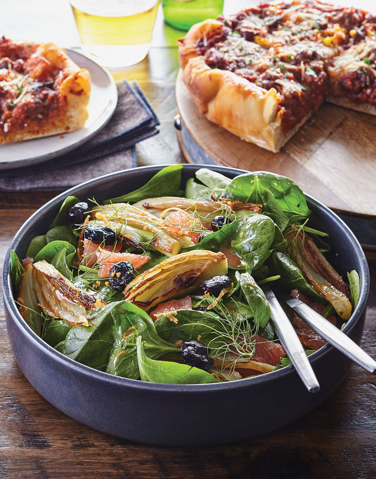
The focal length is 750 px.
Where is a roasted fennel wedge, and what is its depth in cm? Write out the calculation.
Pixel: (197, 207)
Edges: (134, 204), (260, 210)
Apparent size = √((260 - 134)² + (210 - 204)²) = 126 px
Physical size ≈ 9.7 cm
Depth = focal length · physical size / apparent size = 750 · 9.7 / 126 = 57.7 cm
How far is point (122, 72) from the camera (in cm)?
99.7
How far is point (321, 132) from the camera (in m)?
0.842
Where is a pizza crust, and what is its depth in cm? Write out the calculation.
Pixel: (236, 104)
Edges: (185, 68), (287, 140)
Apparent size = √((287 - 185)² + (140 - 68)²) = 125 px
Physical size ≈ 13.6 cm
Depth = focal length · physical size / apparent size = 750 · 13.6 / 125 = 81.6 cm
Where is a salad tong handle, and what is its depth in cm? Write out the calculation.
Pixel: (291, 342)
Edges: (263, 285), (315, 392)
Apparent size = √((315 - 263)² + (392 - 285)²) = 119 px
Physical size ≈ 7.4 cm
Depth = focal length · physical size / apparent size = 750 · 7.4 / 119 = 46.6 cm
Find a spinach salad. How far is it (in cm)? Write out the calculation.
Pixel: (181, 277)
Edges: (18, 291), (356, 272)
Apparent size = √((356 - 18)² + (291 - 272)²) = 339 px
Physical size ≈ 23.8 cm
Depth = focal length · physical size / apparent size = 750 · 23.8 / 339 = 52.7 cm
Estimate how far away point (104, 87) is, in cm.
88.8
